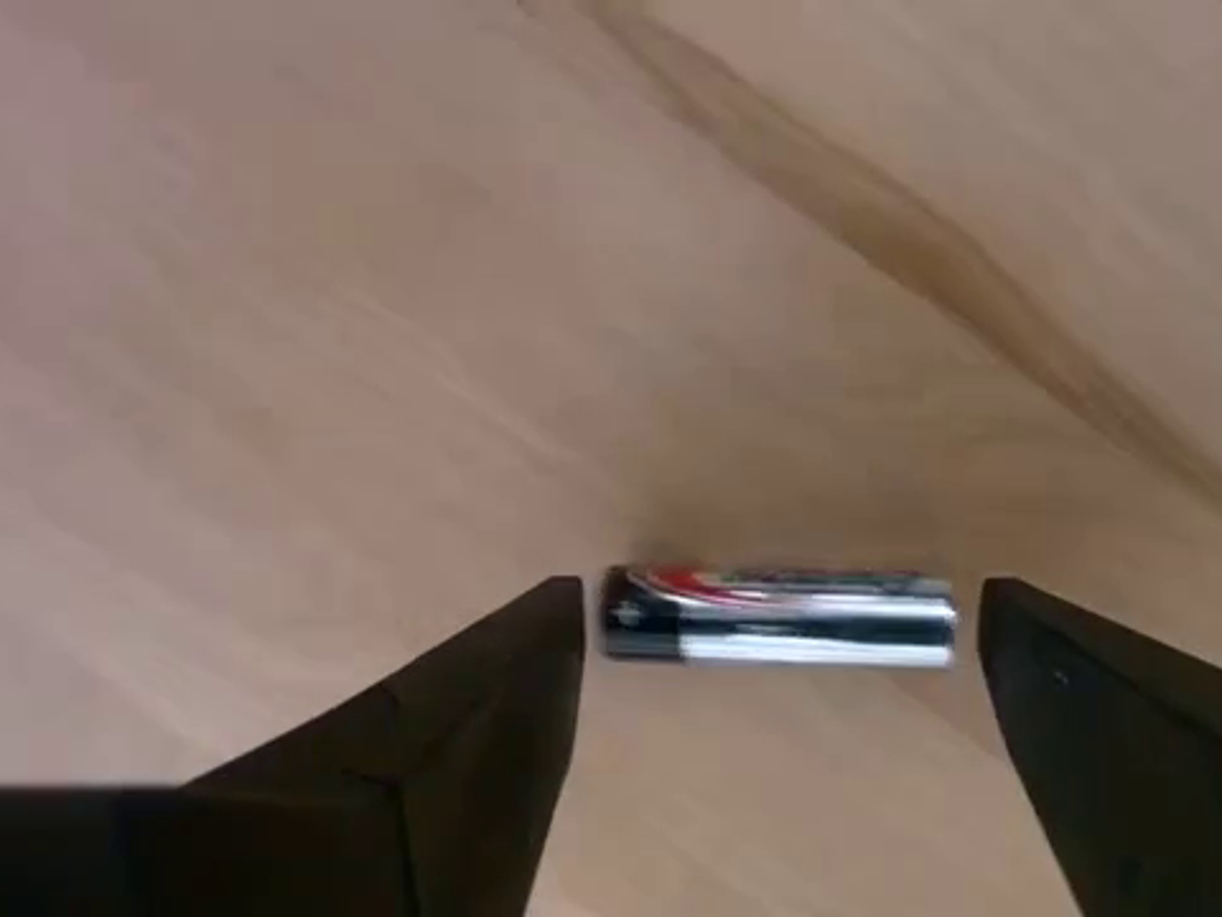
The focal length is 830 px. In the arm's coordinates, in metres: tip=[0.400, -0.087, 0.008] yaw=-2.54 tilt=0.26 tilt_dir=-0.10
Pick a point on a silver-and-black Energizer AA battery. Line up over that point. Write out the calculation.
Silver-and-black Energizer AA battery: at (683, 615)
Where the gripper would land: (807, 598)
Offset right in the picture ≈ -0.018 m
Offset up in the picture ≈ -0.003 m
Picture right, in the arm's axes = (cos(yaw), sin(yaw)) = (cos(-2.54), sin(-2.54)) = (-0.824, -0.566)
Picture up, in the arm's axes = (-sin(yaw), cos(yaw)) = (0.566, -0.824)
Move = offset right * picture right + offset up * picture up = -0.018 * (-0.824, -0.566) + (-0.003) * (0.566, -0.824) = (0.013, 0.013) m
Goal = tip + move = (0.400, -0.087) + (0.013, 0.013) = (0.413, -0.074) m
Length of the move = sqrt(0.013^2 + 0.013^2) = 0.018 m
Already lined up (within 0.02 m)? 0.018 < 0.02, so yes
